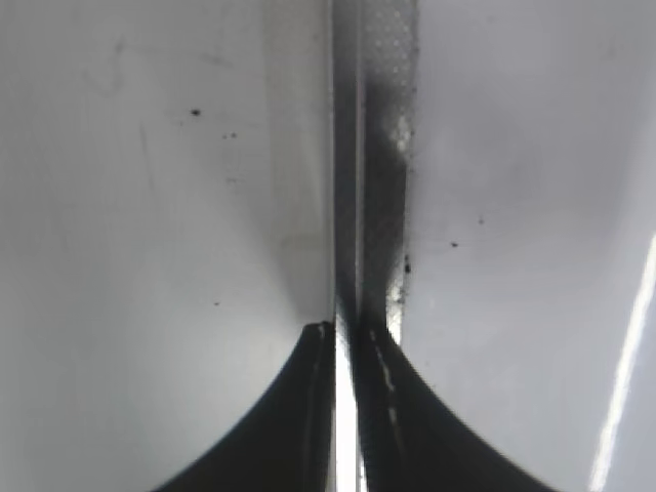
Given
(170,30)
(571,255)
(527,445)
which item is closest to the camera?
(170,30)

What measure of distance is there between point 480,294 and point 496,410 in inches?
1.36

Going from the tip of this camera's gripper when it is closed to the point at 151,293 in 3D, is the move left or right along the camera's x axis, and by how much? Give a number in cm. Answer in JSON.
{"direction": "left", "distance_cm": 4.3}

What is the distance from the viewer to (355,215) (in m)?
0.11

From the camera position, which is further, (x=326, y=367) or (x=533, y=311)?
(x=533, y=311)

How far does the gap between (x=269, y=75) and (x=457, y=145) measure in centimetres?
4.0

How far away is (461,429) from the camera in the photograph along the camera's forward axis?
0.247 ft

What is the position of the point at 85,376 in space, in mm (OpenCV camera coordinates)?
(-59, 36, 123)

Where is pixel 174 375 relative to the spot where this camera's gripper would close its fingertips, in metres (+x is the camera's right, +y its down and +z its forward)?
(-0.040, 0.000, 0.003)

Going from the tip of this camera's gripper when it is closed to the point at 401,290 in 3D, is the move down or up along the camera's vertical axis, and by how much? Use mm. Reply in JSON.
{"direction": "up", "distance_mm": 21}

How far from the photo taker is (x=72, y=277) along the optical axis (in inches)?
4.43

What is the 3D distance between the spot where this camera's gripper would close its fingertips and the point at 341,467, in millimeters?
31

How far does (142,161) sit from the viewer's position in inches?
4.06

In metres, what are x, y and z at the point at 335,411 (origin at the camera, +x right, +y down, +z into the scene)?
(0.002, 0.045, 0.125)

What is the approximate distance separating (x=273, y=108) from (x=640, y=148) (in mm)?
75

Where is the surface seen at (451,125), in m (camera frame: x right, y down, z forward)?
(0.025, -0.021, 0.101)

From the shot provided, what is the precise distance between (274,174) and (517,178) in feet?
0.17

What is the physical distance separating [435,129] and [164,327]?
0.07 m

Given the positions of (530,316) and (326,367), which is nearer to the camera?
(326,367)

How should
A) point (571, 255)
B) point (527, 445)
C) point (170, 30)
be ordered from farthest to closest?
point (527, 445)
point (571, 255)
point (170, 30)

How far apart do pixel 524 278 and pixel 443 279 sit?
0.02 meters

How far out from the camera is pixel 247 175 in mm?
105

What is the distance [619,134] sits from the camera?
4.07 inches

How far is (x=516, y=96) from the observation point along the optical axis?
0.326 feet

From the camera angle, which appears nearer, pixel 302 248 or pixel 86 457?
pixel 302 248

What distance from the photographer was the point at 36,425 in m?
0.13

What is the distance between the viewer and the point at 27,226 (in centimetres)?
10.7
